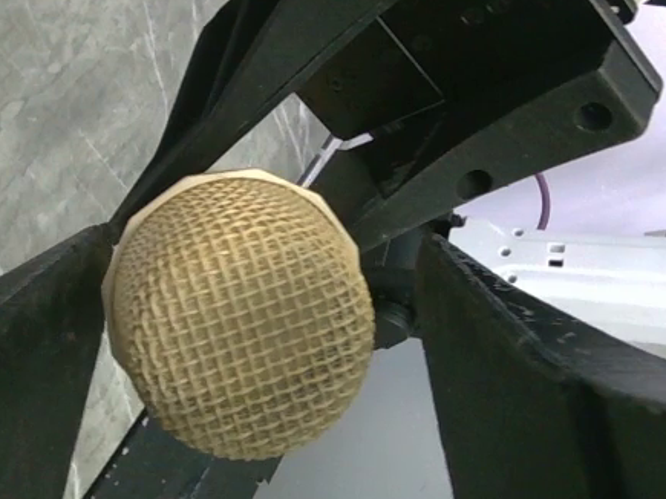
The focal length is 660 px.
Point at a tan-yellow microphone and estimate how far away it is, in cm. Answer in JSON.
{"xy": [235, 290], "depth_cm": 10.5}
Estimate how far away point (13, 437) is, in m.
0.096
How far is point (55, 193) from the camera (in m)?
0.380
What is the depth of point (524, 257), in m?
0.397
